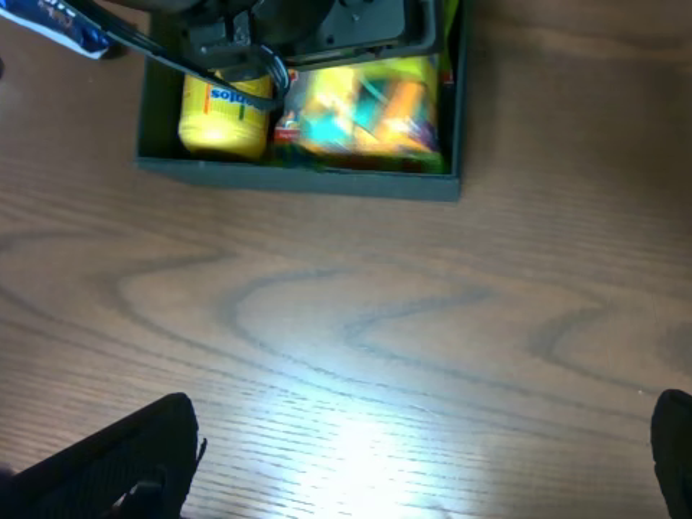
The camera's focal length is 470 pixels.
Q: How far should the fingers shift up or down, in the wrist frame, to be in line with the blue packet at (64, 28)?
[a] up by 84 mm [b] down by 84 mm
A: a
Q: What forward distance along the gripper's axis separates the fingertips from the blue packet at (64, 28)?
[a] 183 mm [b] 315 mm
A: b
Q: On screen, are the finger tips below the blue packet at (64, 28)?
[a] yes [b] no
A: a
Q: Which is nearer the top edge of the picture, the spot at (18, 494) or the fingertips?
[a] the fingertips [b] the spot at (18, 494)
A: a
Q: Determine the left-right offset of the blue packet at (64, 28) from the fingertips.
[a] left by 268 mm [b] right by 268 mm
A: a
